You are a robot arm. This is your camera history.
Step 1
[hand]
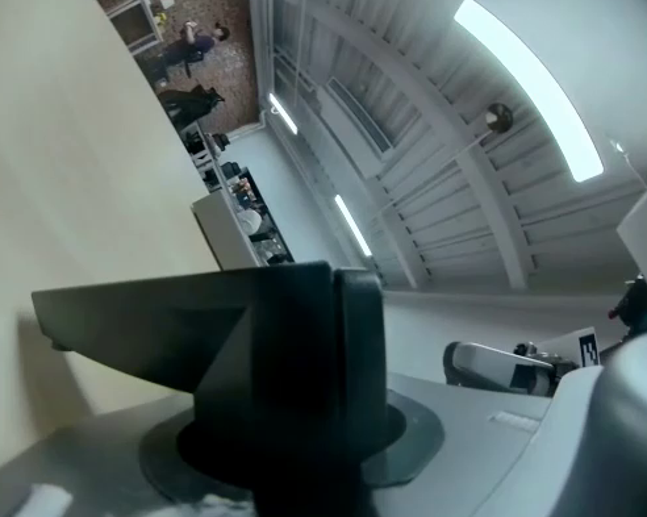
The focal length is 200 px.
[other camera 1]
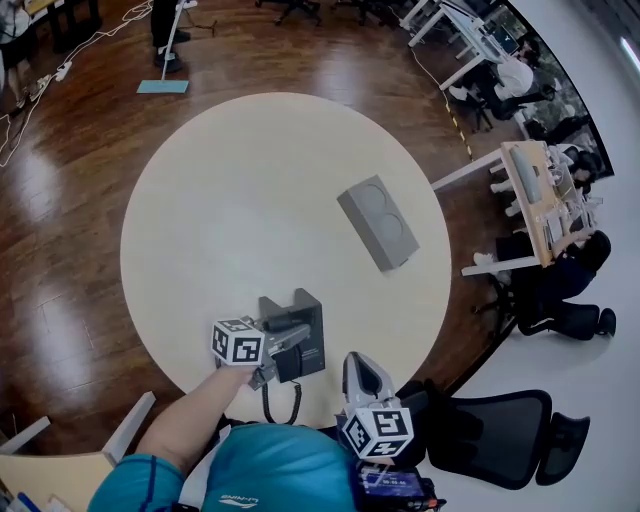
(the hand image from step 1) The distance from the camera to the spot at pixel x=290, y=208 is 4.57 metres.
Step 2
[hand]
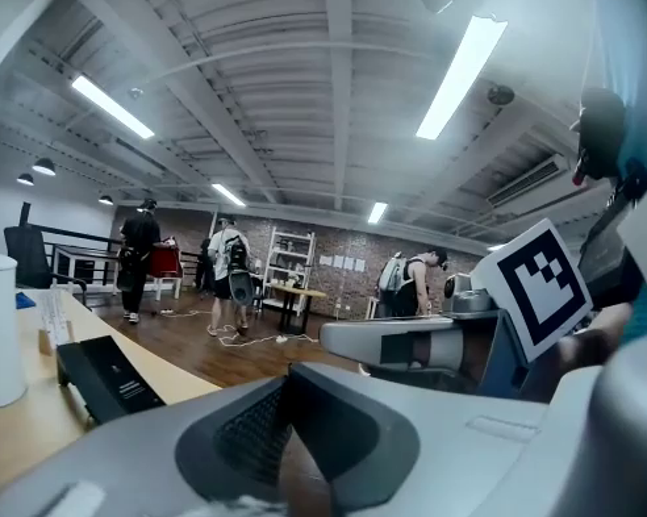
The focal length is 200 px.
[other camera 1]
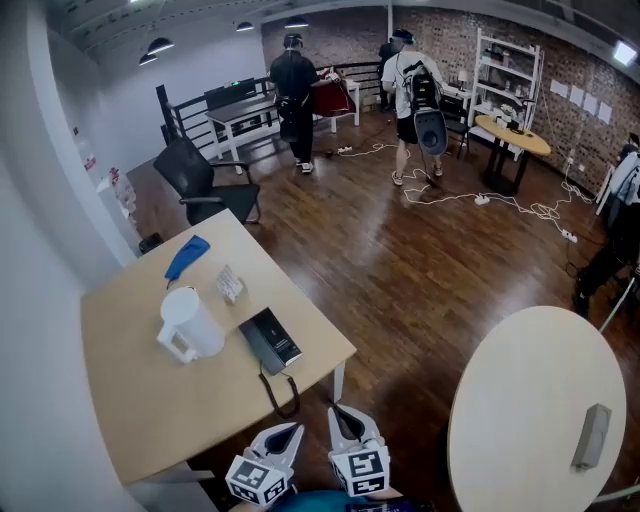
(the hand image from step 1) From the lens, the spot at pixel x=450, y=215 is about 2.28 metres away.
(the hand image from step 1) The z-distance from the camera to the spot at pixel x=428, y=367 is 1.88 metres.
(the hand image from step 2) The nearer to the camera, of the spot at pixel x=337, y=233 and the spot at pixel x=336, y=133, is the spot at pixel x=336, y=133.
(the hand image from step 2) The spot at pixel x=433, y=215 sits 4.33 metres from the camera.
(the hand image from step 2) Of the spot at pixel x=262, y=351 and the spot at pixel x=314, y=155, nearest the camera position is the spot at pixel x=262, y=351.
